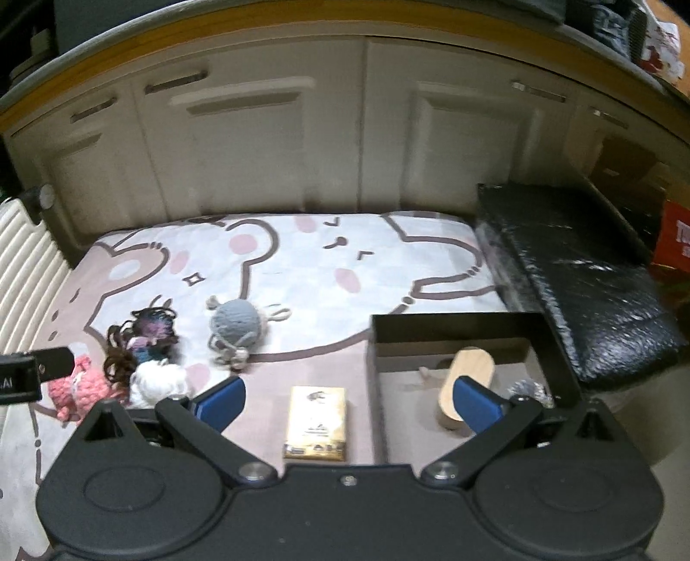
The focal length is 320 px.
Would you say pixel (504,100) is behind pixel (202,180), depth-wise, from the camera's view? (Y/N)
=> N.
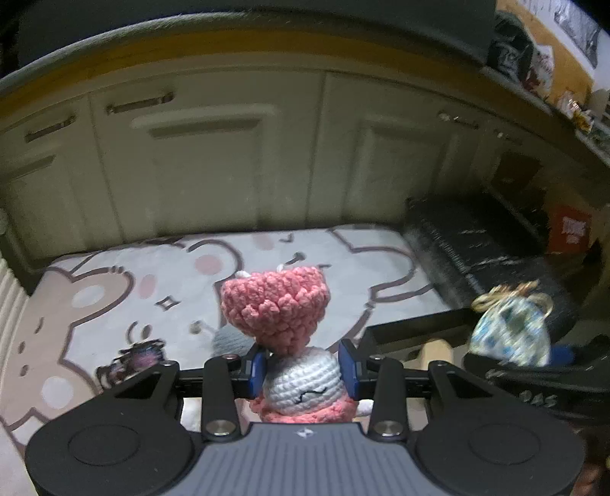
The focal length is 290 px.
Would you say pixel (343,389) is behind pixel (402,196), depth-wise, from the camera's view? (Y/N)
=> N.
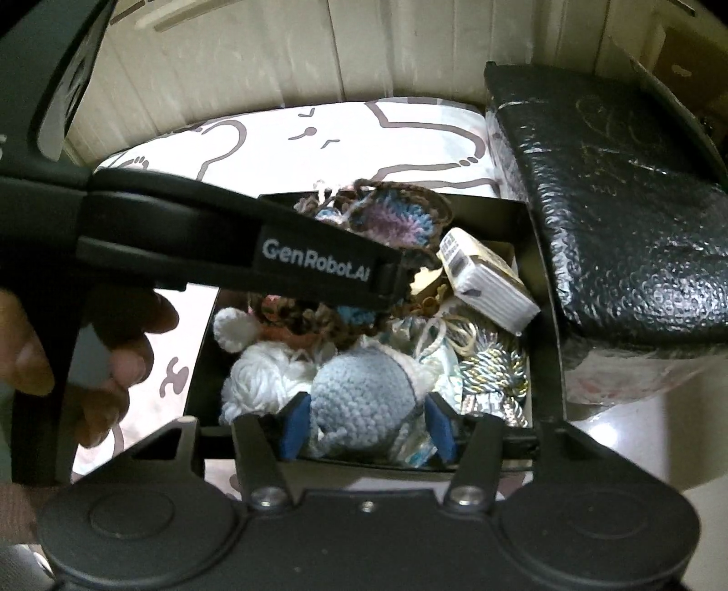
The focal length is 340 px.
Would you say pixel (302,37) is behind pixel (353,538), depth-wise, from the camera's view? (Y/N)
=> Y.
